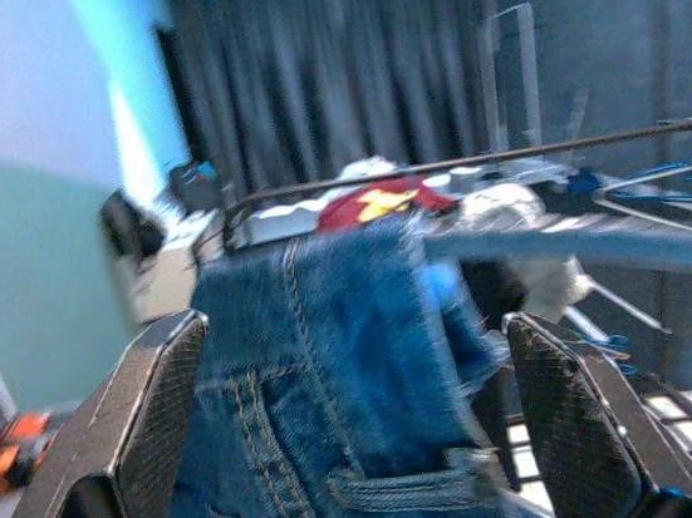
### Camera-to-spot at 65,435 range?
7.2 centimetres

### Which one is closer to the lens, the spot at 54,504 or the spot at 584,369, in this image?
the spot at 54,504

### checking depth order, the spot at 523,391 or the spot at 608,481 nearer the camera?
the spot at 608,481

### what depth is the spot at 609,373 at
8.3 centimetres

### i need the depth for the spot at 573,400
8.4 centimetres

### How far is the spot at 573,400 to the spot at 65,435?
7.9 centimetres

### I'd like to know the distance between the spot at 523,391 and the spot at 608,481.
3.0 centimetres

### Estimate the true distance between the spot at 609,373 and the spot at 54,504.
8.3 centimetres

